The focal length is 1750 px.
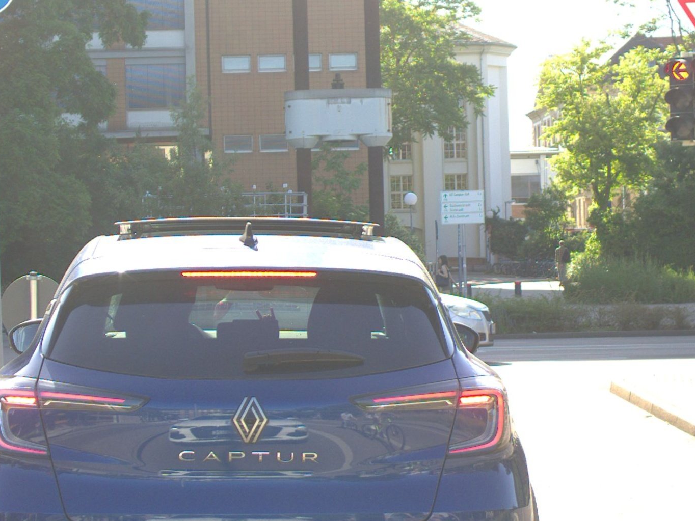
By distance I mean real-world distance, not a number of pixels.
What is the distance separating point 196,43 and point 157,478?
7571 centimetres

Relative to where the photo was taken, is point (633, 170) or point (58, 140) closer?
point (58, 140)

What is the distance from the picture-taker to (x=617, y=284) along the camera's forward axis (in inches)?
1978

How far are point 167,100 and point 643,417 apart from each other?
215 ft

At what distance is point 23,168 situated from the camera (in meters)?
52.4

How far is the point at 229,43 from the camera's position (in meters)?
79.4

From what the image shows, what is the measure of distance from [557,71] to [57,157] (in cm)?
3277

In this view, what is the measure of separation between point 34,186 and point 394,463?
5174 cm

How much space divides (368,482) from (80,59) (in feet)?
167

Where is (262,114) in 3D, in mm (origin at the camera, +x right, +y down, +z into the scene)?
(-3876, -6593, 79464)

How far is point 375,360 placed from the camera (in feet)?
16.7

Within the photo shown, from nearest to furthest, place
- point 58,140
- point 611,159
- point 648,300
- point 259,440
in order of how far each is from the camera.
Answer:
point 259,440
point 648,300
point 58,140
point 611,159

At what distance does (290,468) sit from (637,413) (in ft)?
36.6

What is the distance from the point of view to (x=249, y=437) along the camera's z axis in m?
4.80

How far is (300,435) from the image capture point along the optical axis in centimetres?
485

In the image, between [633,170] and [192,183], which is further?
[633,170]

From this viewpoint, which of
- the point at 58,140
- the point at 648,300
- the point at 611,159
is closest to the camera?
the point at 648,300

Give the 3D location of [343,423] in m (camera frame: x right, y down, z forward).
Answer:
(-0.01, 0.45, 4.89)

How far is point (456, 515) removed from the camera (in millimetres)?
4917

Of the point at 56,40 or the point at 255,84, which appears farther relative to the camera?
the point at 255,84

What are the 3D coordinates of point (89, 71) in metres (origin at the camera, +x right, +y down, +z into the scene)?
(-8.10, -5.91, 54.76)

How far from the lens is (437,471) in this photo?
4995 millimetres

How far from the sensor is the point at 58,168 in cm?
5428
